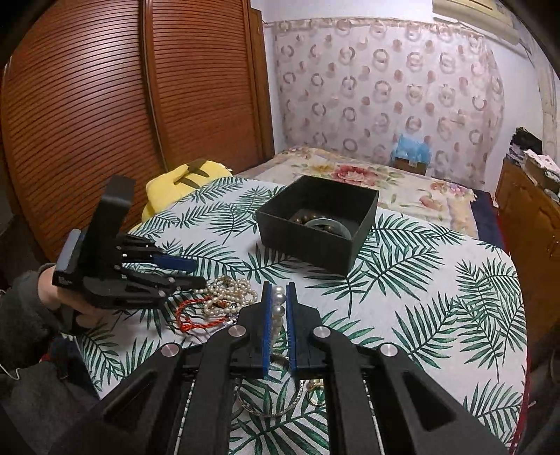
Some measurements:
<question>Depth of the spot at (x=355, y=109) from the viewer?</question>
<answer>Approx. 1.70 m</answer>
<question>Depth of the spot at (x=131, y=108) from the viewer?</question>
<answer>Approx. 0.63 m</answer>
<question>Depth of the spot at (x=360, y=68) from the viewer?</question>
<answer>Approx. 1.42 m</answer>
<question>Depth of the spot at (x=263, y=146) from the viewer?</question>
<answer>Approx. 1.43 m</answer>
<question>Depth of the spot at (x=143, y=148) from the viewer?</question>
<answer>Approx. 0.76 m</answer>
<question>Depth of the spot at (x=378, y=259) from the viewer?</question>
<answer>Approx. 0.26 m</answer>
<question>How far does the camera sit from the spot at (x=298, y=62)?</question>
<answer>Approx. 1.66 m</answer>
